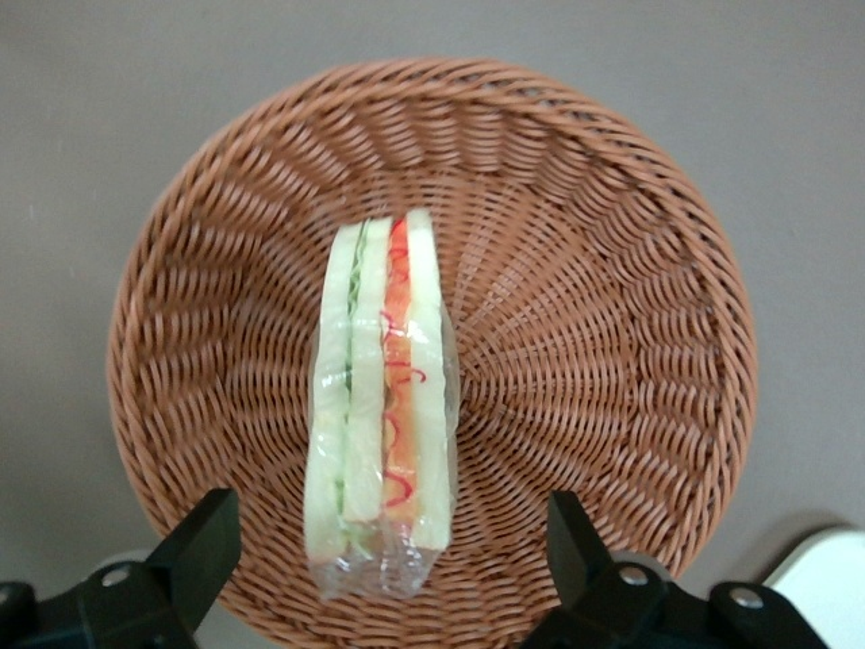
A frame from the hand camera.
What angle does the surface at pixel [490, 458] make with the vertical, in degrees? 89
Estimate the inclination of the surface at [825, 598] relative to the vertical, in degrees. 90
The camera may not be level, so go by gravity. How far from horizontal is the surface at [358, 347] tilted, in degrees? 45
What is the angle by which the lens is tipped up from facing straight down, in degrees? 9
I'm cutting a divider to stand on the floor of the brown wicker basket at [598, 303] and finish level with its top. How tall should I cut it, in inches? 1.8
